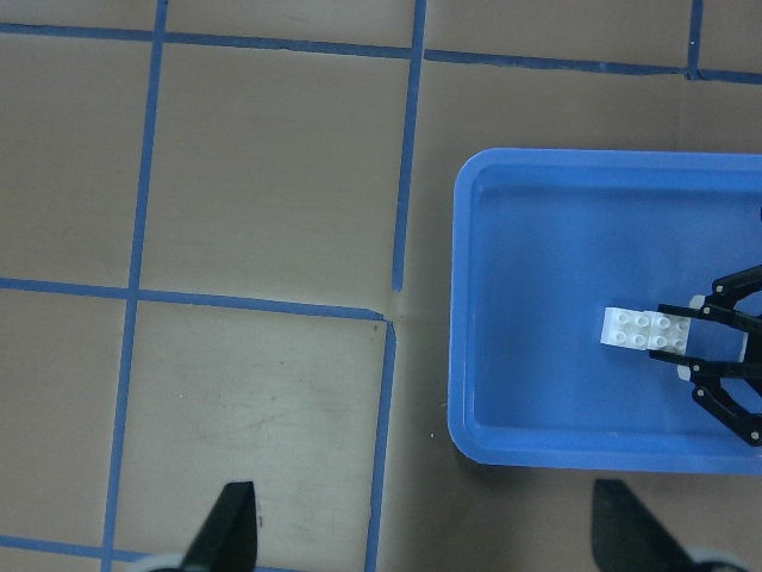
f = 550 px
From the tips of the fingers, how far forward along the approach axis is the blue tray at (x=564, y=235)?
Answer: 13.6 inches.
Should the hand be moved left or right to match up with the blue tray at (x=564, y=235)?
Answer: Right.
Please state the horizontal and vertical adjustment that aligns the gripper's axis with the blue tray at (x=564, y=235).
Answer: Right: 5.8 inches and up: 2.6 inches.
